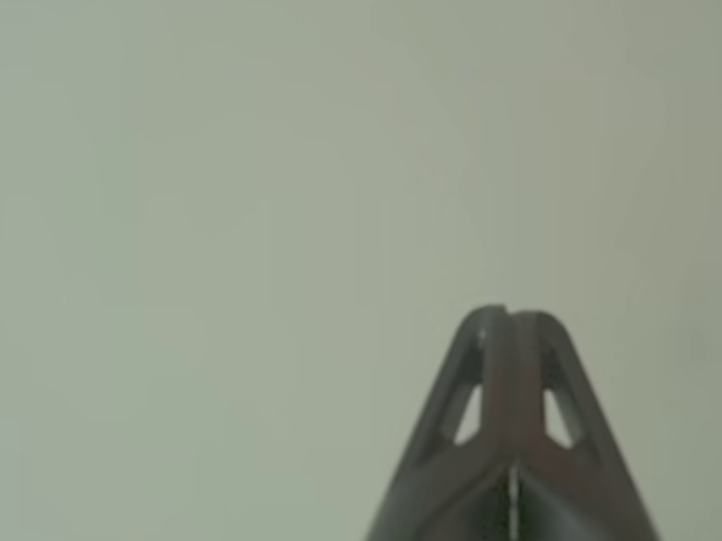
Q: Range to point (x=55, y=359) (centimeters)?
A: 76.0cm
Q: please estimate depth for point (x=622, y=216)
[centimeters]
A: 70.5cm
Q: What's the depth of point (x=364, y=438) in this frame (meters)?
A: 0.809m
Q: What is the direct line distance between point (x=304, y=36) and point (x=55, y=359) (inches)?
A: 13.6in
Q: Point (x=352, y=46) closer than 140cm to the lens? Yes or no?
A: yes
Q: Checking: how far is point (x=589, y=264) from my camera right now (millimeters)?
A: 727mm
